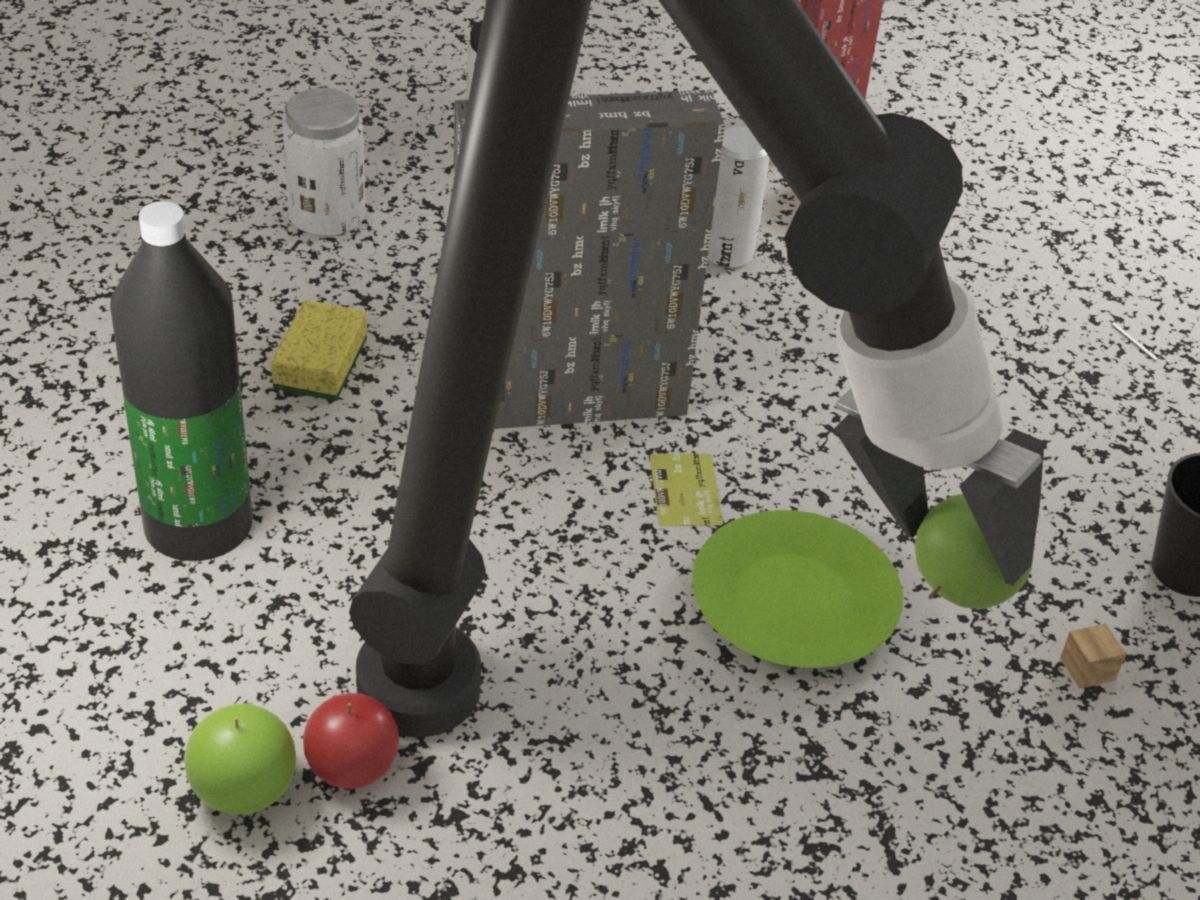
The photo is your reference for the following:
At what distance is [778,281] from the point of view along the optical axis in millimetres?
1812

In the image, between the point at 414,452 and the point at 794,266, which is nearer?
the point at 794,266

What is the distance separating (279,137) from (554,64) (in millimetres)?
1002

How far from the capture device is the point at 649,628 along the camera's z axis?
1.481 metres

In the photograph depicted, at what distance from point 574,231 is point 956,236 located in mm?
540

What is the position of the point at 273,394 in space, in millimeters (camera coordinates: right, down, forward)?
(-287, -49, 1650)

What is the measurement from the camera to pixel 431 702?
4.495 feet

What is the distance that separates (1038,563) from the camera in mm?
1560

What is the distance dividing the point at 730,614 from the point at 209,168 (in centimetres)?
75.9

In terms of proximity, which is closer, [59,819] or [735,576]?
[59,819]

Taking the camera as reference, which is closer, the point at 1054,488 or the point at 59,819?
the point at 59,819

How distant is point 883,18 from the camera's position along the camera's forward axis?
218.1 cm

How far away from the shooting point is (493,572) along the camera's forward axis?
1.514m

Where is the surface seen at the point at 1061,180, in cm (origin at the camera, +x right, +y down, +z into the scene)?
(48.4, -28.2, 196.6)

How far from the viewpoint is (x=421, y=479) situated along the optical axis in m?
1.223

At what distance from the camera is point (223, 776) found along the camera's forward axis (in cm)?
128.4

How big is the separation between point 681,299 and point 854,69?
0.454 meters
